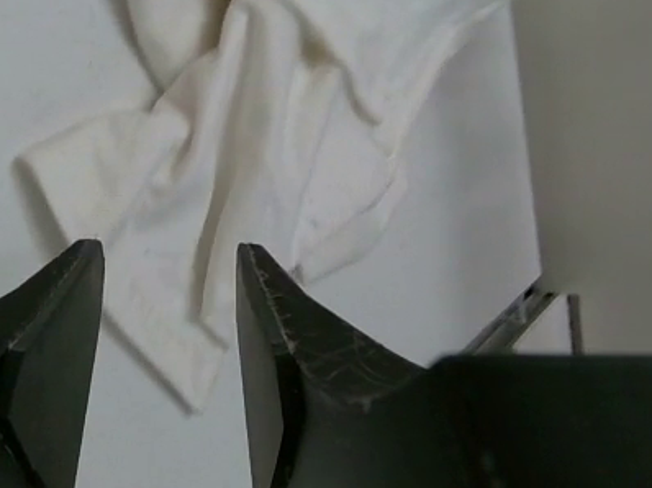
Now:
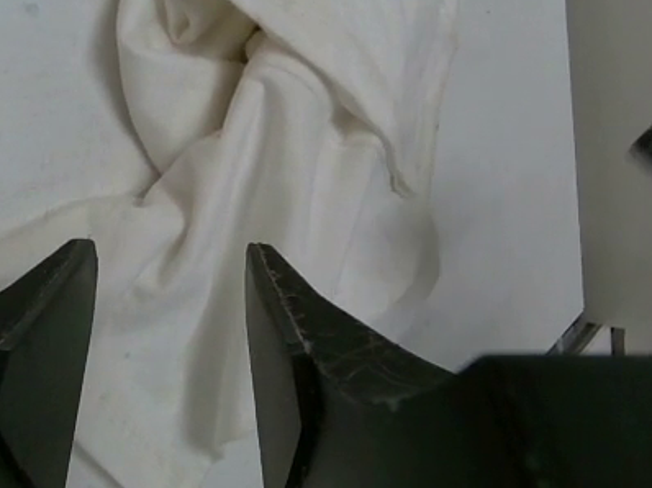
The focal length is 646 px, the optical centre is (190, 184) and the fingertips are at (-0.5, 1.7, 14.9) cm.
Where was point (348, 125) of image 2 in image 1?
[316, 54]
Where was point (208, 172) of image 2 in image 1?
[207, 88]
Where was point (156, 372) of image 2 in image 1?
[173, 267]
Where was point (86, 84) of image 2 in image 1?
[96, 8]
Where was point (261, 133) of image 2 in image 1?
[245, 56]
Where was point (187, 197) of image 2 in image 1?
[190, 107]
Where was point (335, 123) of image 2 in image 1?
[305, 52]
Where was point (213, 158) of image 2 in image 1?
[211, 76]
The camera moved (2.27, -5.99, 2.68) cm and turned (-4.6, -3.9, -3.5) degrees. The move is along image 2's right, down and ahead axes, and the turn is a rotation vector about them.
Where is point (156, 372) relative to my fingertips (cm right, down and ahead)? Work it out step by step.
In image 1: (173, 267)
Lens distortion: small
Corrected for the turn = (173, 267) rotated by (4.6, 3.9, 3.5) degrees = (214, 215)
Disparity in y = 215 - 372 = -157 px
Pixels from centre = 215 - 184 = 31 px
Depth = (focal length * move down - pixels from centre * move ahead) / disparity = (646 * (-5.99) - 31 * 2.68) / (-157) = (-3869.54 - 83.08) / (-157) = -3952.62 / (-157) = 25.2 cm
Right of the camera = (x - centre x) * depth / focal length = (156 - 190) * 25.2 / 646 = -1.3 cm
Down from the camera = (y - centre y) * depth / focal length = (372 - 184) * 25.2 / 646 = 7.3 cm
From the fingertips = (right, down, depth) - fingertips = (-1.3, 7.3, 25.2) - (-0.5, 1.7, 14.9) = (-0.8, 5.6, 10.3) cm
Between the fingers? no
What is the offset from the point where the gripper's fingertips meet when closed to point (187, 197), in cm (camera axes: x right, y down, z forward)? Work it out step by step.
In image 1: (190, 107)
Lens distortion: small
Corrected for the turn = (190, 107) rotated by (4.6, 3.9, 3.5) degrees = (241, 55)
Disparity in y = 55 - 197 = -142 px
Pixels from centre = 55 - 184 = -129 px
Depth = (focal length * move down - pixels from centre * move ahead) / disparity = (646 * (-5.99) - (-129) * 2.68) / (-142) = (-3869.54 - (-345.72)) / (-142) = -3523.82 / (-142) = 24.8 cm
Right of the camera = (x - centre x) * depth / focal length = (187 - 190) * 24.8 / 646 = -0.1 cm
Down from the camera = (y - centre y) * depth / focal length = (197 - 184) * 24.8 / 646 = 0.5 cm
From the fingertips = (right, down, depth) - fingertips = (-0.1, 0.5, 24.8) - (-0.5, 1.7, 14.9) = (0.4, -1.2, 9.9) cm
Between the fingers? no
